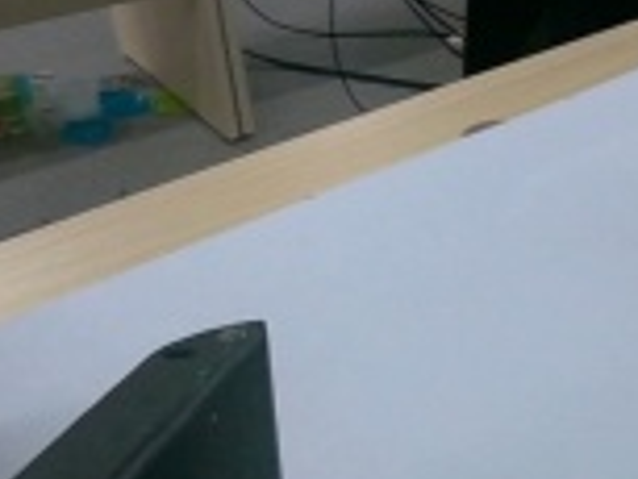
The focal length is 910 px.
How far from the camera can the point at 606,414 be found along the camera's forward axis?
0.351 metres

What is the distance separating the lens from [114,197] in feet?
5.825

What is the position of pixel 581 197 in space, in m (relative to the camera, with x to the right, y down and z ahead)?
(0.143, -0.024, 0.482)

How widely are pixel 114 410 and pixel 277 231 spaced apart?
0.401 metres

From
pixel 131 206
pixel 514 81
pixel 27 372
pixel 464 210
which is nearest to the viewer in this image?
pixel 27 372

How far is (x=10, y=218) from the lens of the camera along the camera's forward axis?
5.733ft

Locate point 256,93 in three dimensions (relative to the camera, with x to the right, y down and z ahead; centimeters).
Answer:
(-11.8, -30.6, 202.7)

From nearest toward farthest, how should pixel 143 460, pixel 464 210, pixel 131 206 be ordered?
pixel 143 460
pixel 464 210
pixel 131 206

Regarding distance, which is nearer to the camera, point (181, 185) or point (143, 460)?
point (143, 460)

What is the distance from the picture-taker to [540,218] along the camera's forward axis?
1.545 ft

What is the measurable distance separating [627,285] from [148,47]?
1.783 metres

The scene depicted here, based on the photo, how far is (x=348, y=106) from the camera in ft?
6.366

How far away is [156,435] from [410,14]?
2288 mm

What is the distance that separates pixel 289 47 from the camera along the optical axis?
2191mm

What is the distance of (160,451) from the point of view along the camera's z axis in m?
0.078

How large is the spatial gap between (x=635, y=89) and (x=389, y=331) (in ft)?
0.943

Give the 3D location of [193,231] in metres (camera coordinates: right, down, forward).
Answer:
(-0.064, -0.004, 0.525)

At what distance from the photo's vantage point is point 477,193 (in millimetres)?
497

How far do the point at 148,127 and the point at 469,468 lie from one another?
5.626ft

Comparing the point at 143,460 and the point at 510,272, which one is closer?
the point at 143,460

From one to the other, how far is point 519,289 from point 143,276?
18.0cm

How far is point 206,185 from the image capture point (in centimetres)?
56.5
